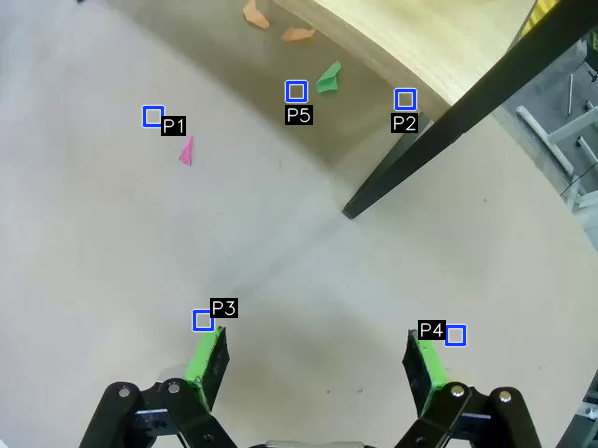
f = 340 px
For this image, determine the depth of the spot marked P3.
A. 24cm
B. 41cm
A
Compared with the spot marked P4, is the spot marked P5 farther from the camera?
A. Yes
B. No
A
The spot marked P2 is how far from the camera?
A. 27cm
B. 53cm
A
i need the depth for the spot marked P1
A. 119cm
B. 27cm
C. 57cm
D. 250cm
B
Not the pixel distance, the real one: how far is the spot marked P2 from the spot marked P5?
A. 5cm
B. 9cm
B
